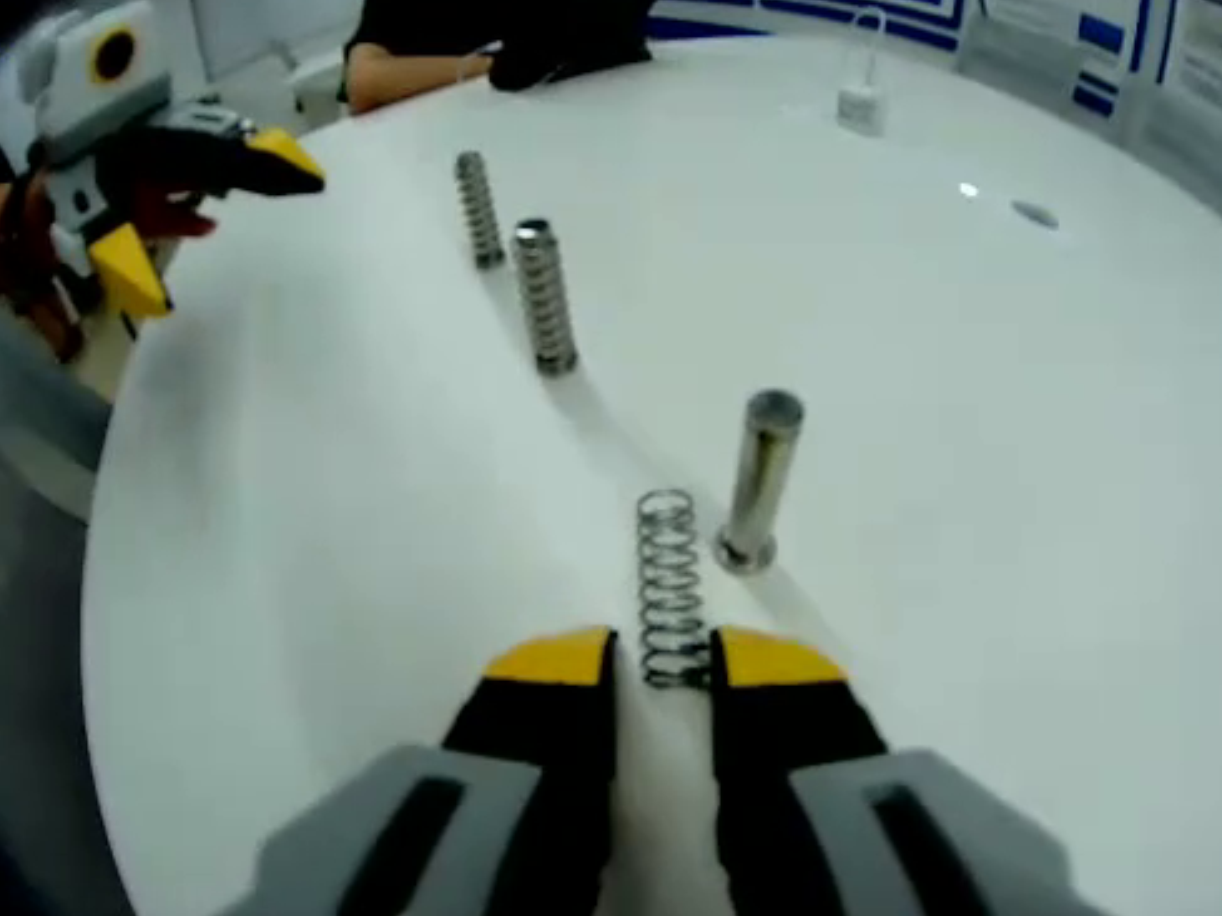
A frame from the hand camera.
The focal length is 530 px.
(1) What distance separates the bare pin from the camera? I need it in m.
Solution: 0.106
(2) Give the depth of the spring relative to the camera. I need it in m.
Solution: 0.133
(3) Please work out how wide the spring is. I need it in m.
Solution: 0.016
